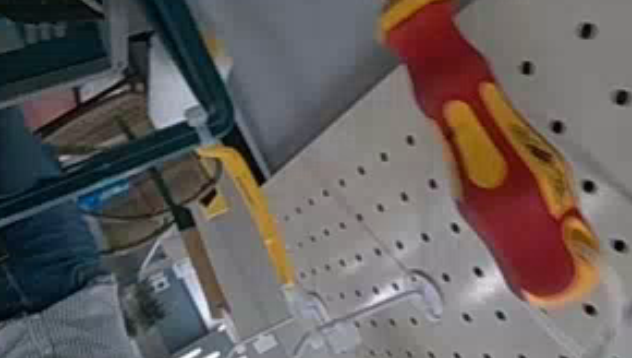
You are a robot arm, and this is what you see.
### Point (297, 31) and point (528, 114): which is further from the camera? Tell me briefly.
Point (297, 31), by depth.

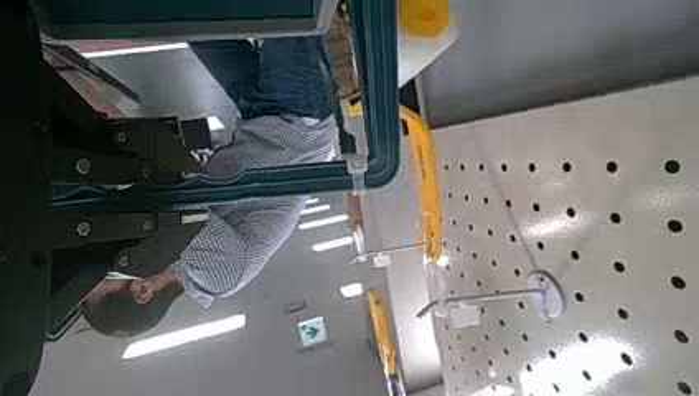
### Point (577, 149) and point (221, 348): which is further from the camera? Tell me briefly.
Point (221, 348), by depth.

